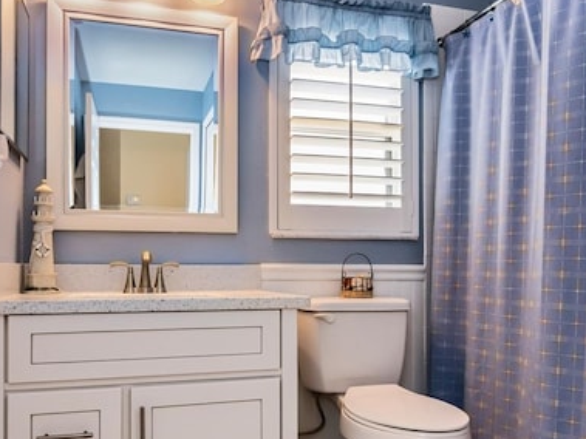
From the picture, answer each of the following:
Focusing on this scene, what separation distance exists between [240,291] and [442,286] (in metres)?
0.83

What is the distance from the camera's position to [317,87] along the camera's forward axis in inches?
89.2

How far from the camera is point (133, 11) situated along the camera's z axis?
210cm

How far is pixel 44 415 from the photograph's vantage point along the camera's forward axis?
1.36 m

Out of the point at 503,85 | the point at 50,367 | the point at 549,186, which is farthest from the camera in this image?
the point at 503,85

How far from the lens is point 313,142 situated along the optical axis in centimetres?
224

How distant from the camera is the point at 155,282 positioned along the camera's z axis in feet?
6.49

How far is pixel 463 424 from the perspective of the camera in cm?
153

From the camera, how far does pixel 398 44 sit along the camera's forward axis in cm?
229

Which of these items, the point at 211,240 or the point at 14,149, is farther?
the point at 211,240

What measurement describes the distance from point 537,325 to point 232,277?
1.10 m

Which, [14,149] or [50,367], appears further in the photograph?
[14,149]

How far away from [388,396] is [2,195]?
1388 millimetres

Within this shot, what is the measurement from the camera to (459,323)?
211cm

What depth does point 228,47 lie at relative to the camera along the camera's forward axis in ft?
7.15

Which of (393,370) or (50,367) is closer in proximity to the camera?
(50,367)

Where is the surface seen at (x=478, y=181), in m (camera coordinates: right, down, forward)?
(0.70, -0.14, 2.06)

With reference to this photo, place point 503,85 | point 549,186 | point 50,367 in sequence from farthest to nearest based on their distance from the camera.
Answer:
point 503,85 → point 549,186 → point 50,367

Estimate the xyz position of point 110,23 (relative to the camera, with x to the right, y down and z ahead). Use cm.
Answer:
(-69, -74, 208)

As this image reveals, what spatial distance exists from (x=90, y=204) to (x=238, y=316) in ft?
2.65

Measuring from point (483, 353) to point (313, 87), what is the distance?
48.9 inches

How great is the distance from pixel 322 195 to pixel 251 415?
1001mm

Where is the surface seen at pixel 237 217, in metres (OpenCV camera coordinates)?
(-0.22, -0.01, 2.14)
